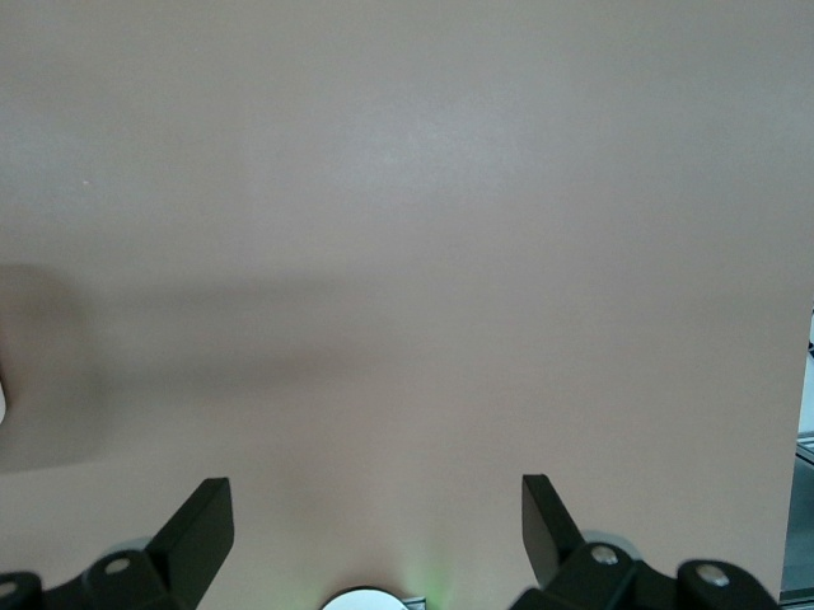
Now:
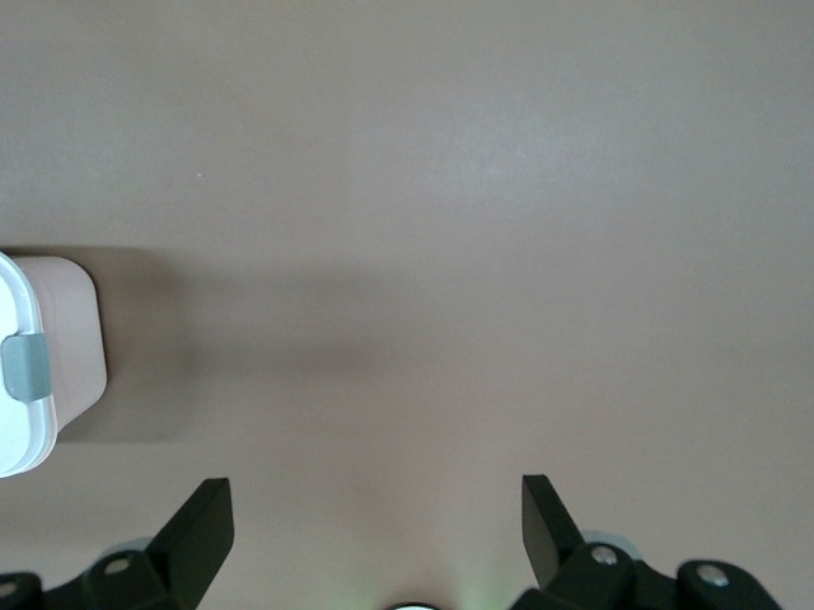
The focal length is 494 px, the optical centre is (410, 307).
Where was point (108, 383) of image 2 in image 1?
[9, 406]
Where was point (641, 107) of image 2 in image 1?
[520, 89]
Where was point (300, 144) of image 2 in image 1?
[191, 144]
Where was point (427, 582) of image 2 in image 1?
[369, 564]
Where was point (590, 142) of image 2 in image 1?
[476, 125]
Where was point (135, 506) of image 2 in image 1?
[56, 533]
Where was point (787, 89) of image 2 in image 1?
[646, 67]
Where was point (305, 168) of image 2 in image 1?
[199, 168]
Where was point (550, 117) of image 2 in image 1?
[436, 103]
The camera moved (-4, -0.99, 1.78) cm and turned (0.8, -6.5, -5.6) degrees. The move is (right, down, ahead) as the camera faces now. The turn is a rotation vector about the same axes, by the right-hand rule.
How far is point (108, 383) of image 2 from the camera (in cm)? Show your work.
Same point in image 1: (9, 406)
Lens distortion: small
Corrected for the turn = (9, 406) rotated by (-0.8, 6.5, 5.6) degrees = (86, 371)
Parallax in x = 86 - 108 = -22 px
Pixels from centre = 86 - 410 = -324 px
Depth = (focal length × move right - pixels from centre × move ahead) / parallax = (494 × (-4) - (-324) × 1.78) / (-22) = (-1976 - (-576.72)) / (-22) = -1399.28 / (-22) = 63.6 cm
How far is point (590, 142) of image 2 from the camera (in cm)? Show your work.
Same point in image 1: (476, 125)
Lens distortion: small
Corrected for the turn = (476, 125) rotated by (-0.8, 6.5, 5.6) degrees = (551, 139)
Parallax in x = 551 - 590 = -39 px
Pixels from centre = 551 - 410 = 141 px
Depth = (focal length × move right - pixels from centre × move ahead) / parallax = (494 × (-4) - 141 × 1.78) / (-39) = (-1976 - 250.98) / (-39) = -2226.98 / (-39) = 57.1 cm
